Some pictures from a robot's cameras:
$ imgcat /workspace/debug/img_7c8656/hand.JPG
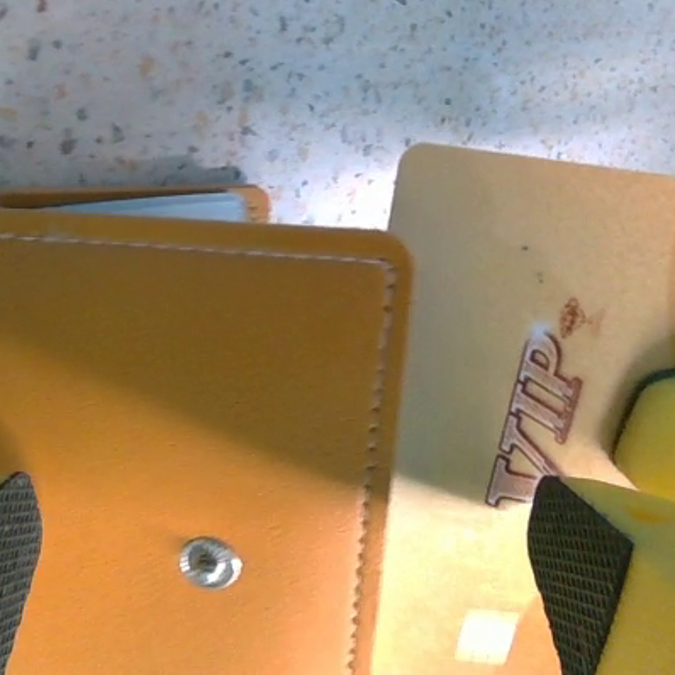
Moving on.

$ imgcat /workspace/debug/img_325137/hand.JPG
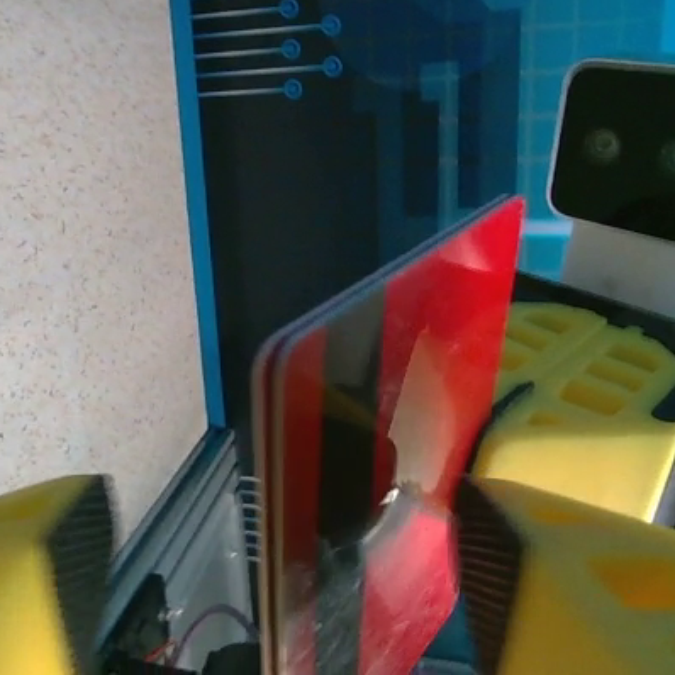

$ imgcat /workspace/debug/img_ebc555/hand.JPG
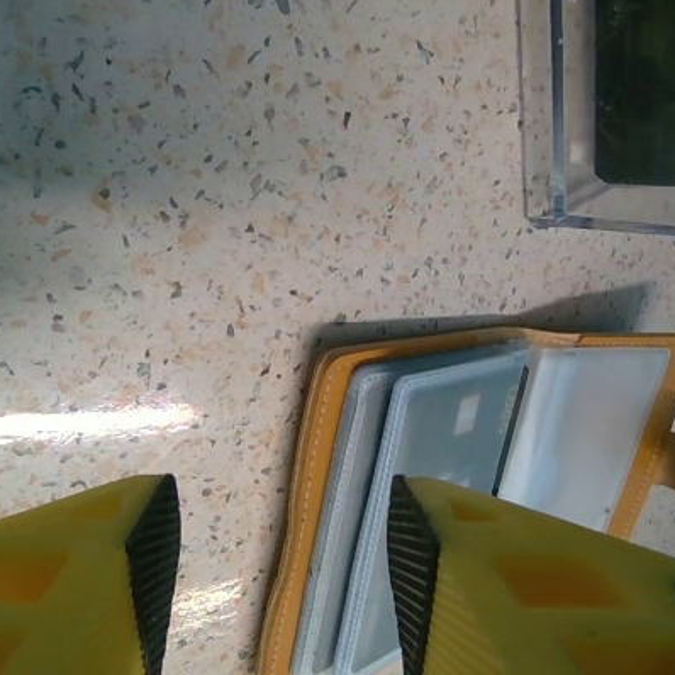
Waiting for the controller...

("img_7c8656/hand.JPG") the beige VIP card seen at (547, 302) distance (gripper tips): 2 in.
